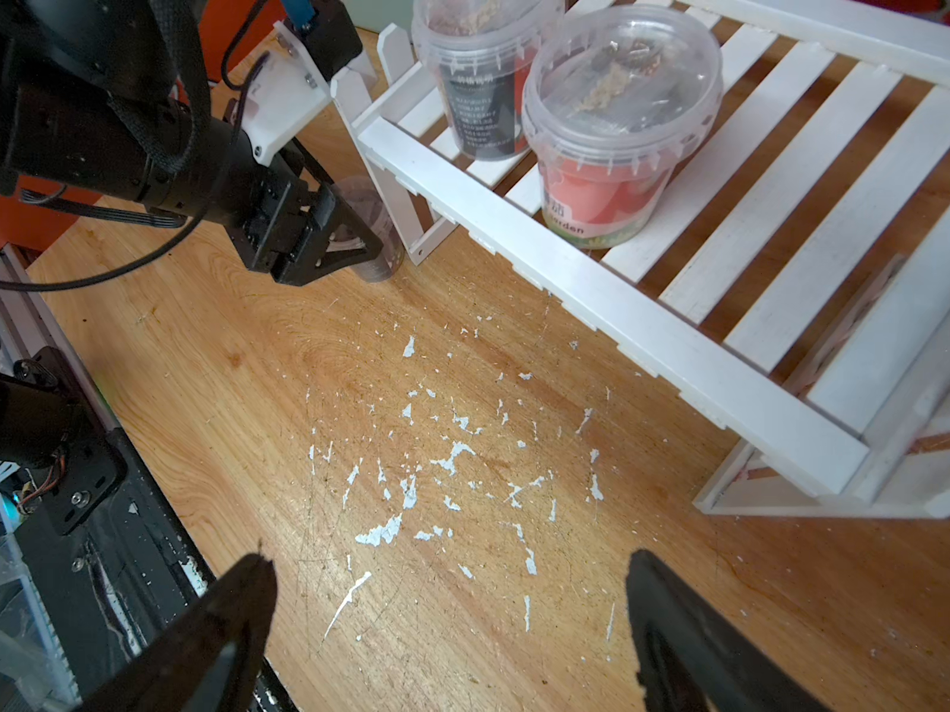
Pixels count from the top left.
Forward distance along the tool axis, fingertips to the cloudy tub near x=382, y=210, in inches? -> 11.0 inches ahead.
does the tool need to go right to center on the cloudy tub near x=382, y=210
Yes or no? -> no
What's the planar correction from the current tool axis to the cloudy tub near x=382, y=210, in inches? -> Move 2.2 inches to the left and 1.4 inches up.
